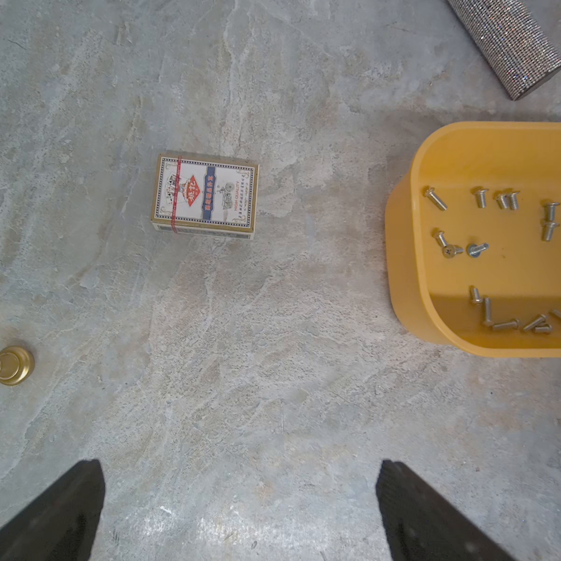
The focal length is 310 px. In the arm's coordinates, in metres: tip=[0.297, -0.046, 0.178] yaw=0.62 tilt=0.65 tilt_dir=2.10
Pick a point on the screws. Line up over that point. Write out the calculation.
Screws: at (550, 212)
Where the gripper would land: (229, 397)
Error right in the image ≈ 0.293 m
Error up in the image ≈ 0.151 m
Image right, in the arm's axes = (cos(yaw), sin(yaw)) = (cos(0.62), sin(0.62)) = (0.814, 0.581)
Image up, in the arm's axes = (-sin(yaw), cos(yaw)) = (-0.581, 0.814)
Move = error right × image right + error up × image up = 0.293 × (0.814, 0.581) + 0.151 × (-0.581, 0.814) = (0.151, 0.293) m
New position = tip + move = (0.297, -0.046) + (0.151, 0.293) = (0.448, 0.247) m
Distance to move = √(0.151² + 0.293²) = 0.330 m
Lined up before the move (within 0.02 m)? 0.330 ≥ 0.02, so no
